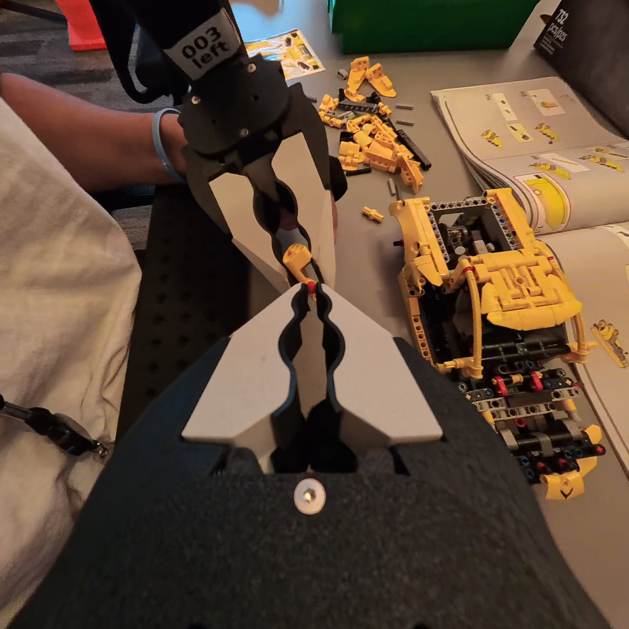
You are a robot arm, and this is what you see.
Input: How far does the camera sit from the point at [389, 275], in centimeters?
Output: Approximately 27 cm
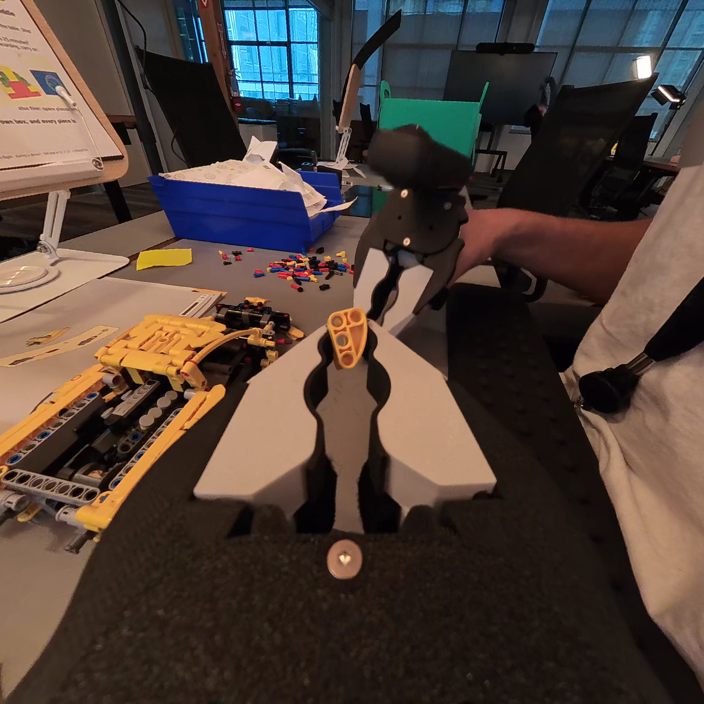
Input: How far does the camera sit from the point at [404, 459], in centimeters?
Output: Approximately 7 cm
